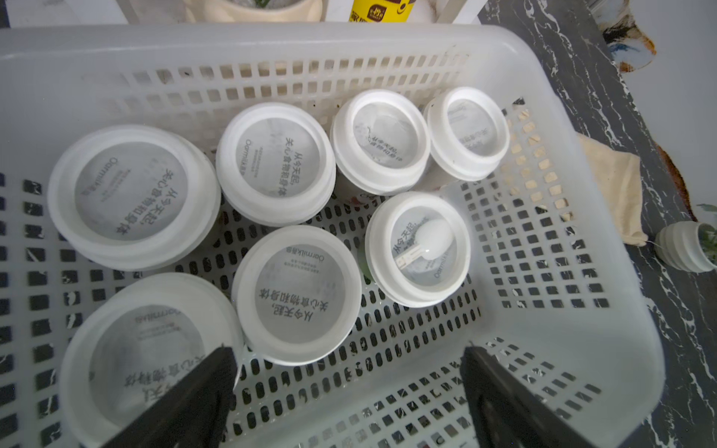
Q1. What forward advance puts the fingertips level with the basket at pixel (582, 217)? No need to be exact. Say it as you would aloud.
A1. ten centimetres

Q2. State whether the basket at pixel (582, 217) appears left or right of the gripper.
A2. right

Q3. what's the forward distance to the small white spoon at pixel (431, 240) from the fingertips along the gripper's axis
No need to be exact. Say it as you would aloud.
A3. eight centimetres

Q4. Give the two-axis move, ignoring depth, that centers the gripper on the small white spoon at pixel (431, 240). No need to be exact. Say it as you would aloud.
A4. right five centimetres, up zero centimetres

